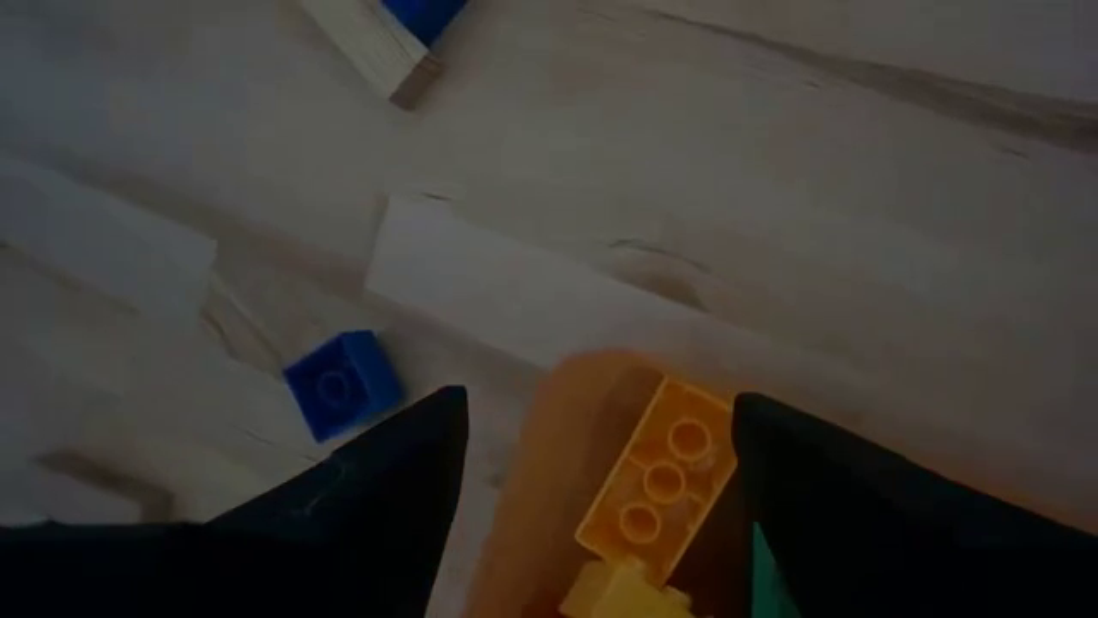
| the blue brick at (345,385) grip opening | 3.7 centimeters |
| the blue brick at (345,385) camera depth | 21.3 centimeters |
